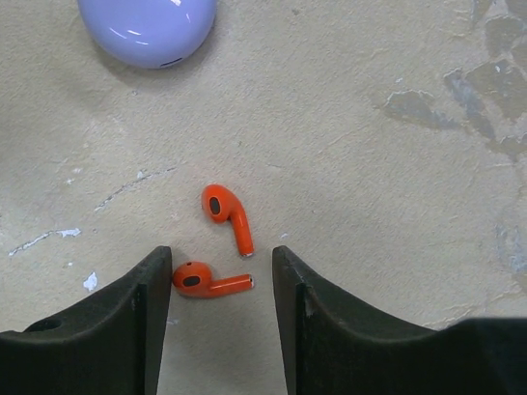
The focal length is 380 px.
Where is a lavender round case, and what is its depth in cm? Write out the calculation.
Position in the image: (151, 22)
Edges: (84, 22), (212, 22)
Apparent span = 212 - 84 = 128 px
Real span ≈ 4.5 cm
Depth = focal length * real span / apparent span = 380 * 4.5 / 128 = 13.4 cm
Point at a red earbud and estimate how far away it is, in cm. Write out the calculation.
Position in the image: (221, 204)
Edges: (206, 187), (252, 241)
Apparent span = sqrt((252 - 206)^2 + (241 - 187)^2) = 71 px
Real span ≈ 2.9 cm
Depth = focal length * real span / apparent span = 380 * 2.9 / 71 = 15.5 cm
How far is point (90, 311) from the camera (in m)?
0.083
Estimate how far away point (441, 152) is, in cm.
16.0
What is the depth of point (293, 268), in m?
0.114
